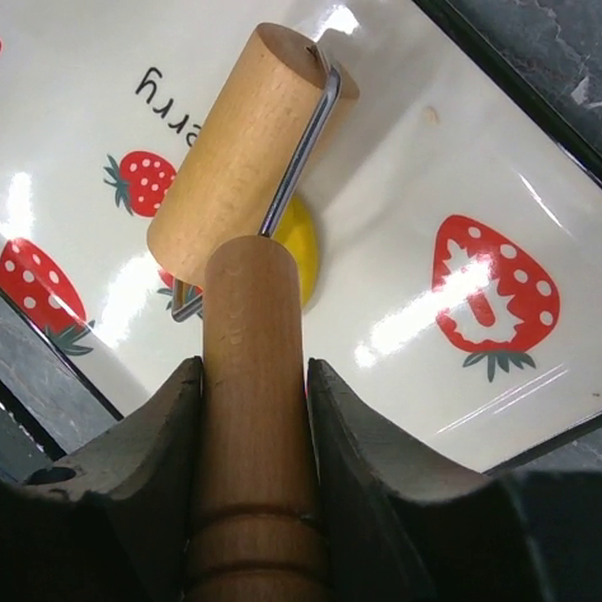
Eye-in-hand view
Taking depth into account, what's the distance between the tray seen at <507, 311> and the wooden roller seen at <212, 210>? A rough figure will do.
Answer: 12 centimeters
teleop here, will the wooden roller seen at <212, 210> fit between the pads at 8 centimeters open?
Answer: Yes
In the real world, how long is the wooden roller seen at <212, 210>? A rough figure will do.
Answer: 10 centimeters
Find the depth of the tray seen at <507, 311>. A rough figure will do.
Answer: 21 centimeters
